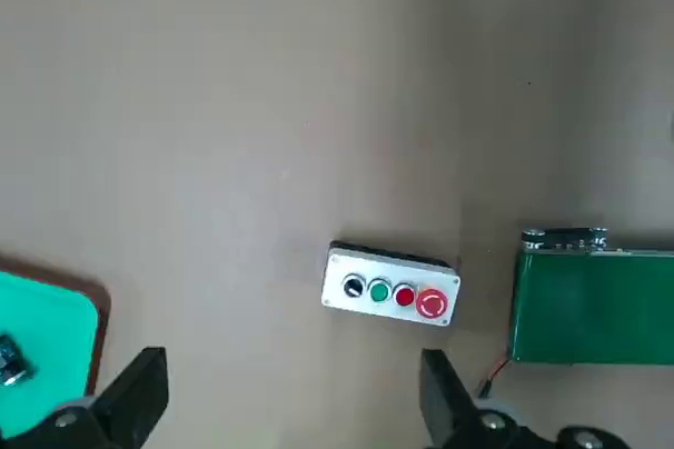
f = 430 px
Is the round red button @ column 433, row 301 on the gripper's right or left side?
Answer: Right
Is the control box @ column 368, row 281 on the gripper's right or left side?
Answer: Right
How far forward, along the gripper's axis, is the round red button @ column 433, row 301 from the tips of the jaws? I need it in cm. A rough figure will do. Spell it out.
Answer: Thirty-seven centimetres
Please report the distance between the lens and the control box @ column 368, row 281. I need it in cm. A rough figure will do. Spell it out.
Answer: Fifty-five centimetres
